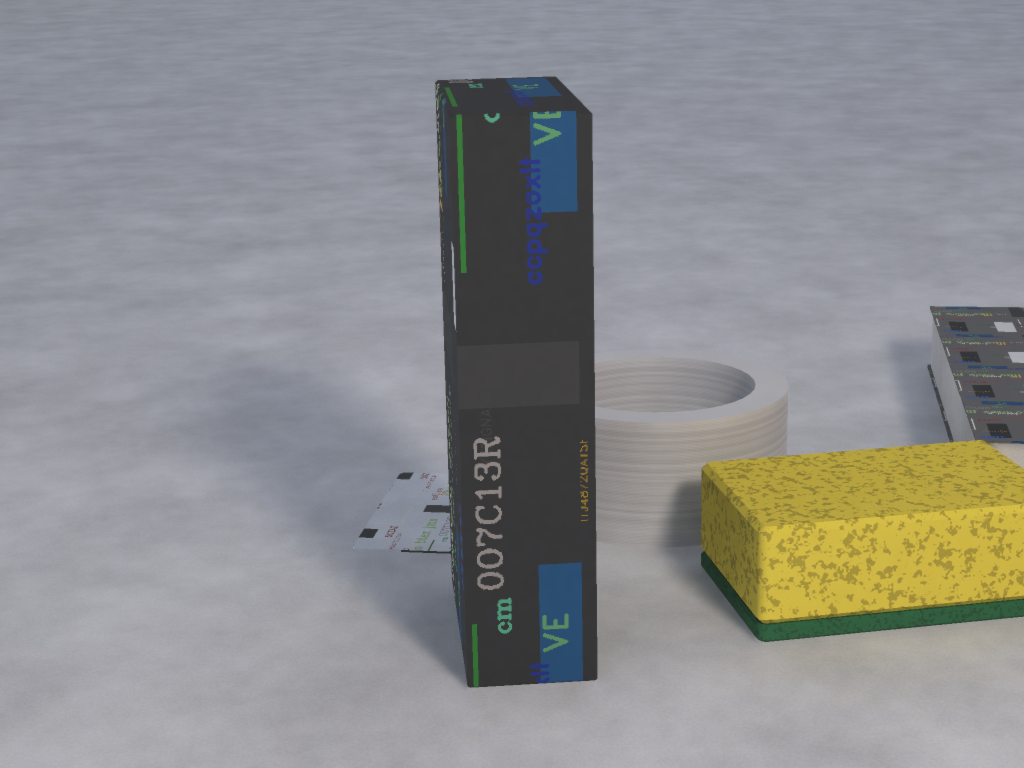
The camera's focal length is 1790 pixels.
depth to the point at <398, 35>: 266.0 centimetres.
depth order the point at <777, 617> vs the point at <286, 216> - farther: The point at <286, 216>.
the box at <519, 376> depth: 52.1 centimetres.
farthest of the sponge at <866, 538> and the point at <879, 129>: The point at <879, 129>.
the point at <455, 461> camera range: 55.9 centimetres.
